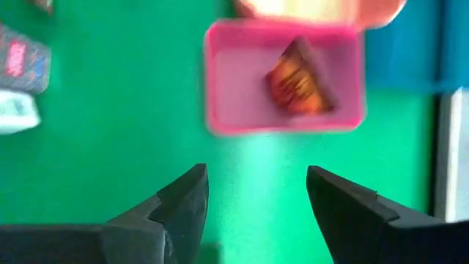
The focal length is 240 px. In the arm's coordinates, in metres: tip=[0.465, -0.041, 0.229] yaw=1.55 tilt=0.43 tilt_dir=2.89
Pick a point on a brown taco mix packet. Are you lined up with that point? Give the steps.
Brown taco mix packet: at (302, 95)
Spot straight below the gripper: (227, 156)
Error right in the picture ≈ 0.079 m
Error up in the picture ≈ 0.072 m
Picture right, in the arm's axes = (cos(yaw), sin(yaw)) = (cos(1.55), sin(1.55)) = (0.021, 1.000)
Picture up, in the arm's axes = (-sin(yaw), cos(yaw)) = (-1.000, 0.021)
Move = error right × picture right + error up × picture up = 0.079 × (0.021, 1.000) + 0.072 × (-1.000, 0.021) = (-0.070, 0.081) m
New position = tip + move = (0.465, -0.041) + (-0.070, 0.081) = (0.395, 0.040) m
Distance to move = √((-0.070)² + 0.081²) = 0.107 m
Lined up (within 0.02 m)? 0.107 ≥ 0.02, so no
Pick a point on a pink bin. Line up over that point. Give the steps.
Pink bin: at (246, 43)
Spot straight below the gripper: (227, 156)
Error right in the picture ≈ 0.022 m
Error up in the picture ≈ 0.151 m
Picture right, in the arm's axes = (cos(yaw), sin(yaw)) = (cos(1.55), sin(1.55)) = (0.021, 1.000)
Picture up, in the arm's axes = (-sin(yaw), cos(yaw)) = (-1.000, 0.021)
Move = error right × picture right + error up × picture up = 0.022 × (0.021, 1.000) + 0.151 × (-1.000, 0.021) = (-0.151, 0.025) m
New position = tip + move = (0.465, -0.041) + (-0.151, 0.025) = (0.314, -0.016) m
Distance to move = √((-0.151)² + 0.025²) = 0.153 m
Lined up before the move (within 0.02 m)? 0.153 ≥ 0.02, so no
